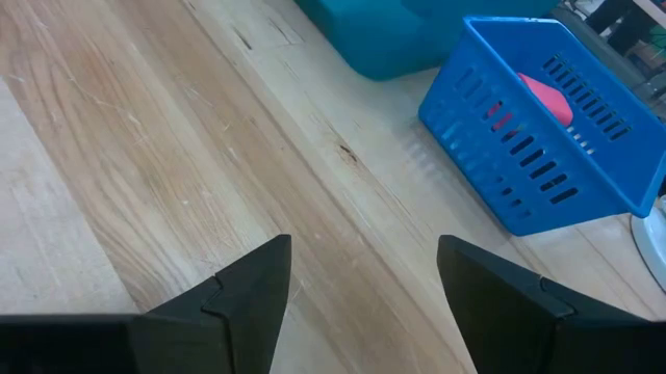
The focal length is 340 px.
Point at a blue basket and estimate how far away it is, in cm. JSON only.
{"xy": [558, 176], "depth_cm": 14.8}
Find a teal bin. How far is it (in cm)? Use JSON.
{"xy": [393, 36], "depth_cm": 17.5}
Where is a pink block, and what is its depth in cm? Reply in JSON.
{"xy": [552, 98], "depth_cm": 22.2}
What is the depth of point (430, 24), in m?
0.172
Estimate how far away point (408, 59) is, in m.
0.199
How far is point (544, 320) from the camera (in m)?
0.061
